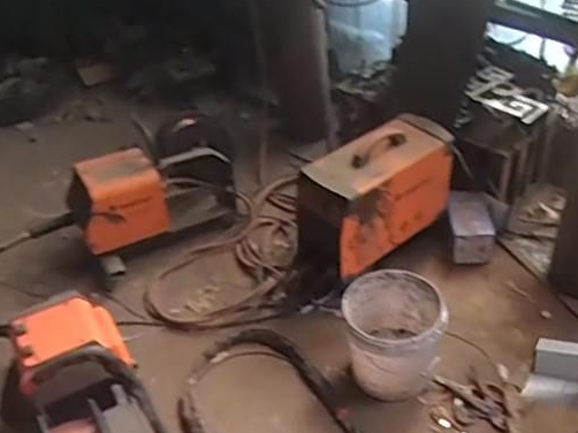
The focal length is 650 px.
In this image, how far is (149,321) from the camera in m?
1.986

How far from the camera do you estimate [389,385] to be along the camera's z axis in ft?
5.336

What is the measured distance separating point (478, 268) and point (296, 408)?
2.455 ft

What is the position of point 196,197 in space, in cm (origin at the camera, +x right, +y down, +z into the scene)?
(-30.0, -6.0, 218.2)

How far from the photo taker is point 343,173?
1.764m

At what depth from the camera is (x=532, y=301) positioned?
75.88 inches

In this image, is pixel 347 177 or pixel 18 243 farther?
pixel 18 243

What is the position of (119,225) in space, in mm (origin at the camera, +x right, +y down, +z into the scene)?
(-513, 29, 2044)

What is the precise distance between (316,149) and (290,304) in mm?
834

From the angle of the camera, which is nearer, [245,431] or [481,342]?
[245,431]

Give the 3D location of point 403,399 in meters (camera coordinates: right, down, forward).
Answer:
(0.299, 0.475, 1.649)

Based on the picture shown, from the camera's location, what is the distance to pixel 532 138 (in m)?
2.069

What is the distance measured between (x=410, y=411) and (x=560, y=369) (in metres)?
1.408

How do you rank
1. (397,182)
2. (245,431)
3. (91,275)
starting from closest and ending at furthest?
(245,431) → (397,182) → (91,275)

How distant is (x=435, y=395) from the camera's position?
1.677 m

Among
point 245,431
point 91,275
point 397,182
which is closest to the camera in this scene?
point 245,431

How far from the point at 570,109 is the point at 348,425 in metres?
1.354

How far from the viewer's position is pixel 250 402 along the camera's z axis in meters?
1.708

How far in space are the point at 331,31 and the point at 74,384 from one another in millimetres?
1980

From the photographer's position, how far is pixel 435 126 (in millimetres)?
1936

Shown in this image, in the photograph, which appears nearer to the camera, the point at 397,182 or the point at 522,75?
the point at 397,182

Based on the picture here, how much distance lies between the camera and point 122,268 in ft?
6.865

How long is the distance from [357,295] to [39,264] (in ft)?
3.329
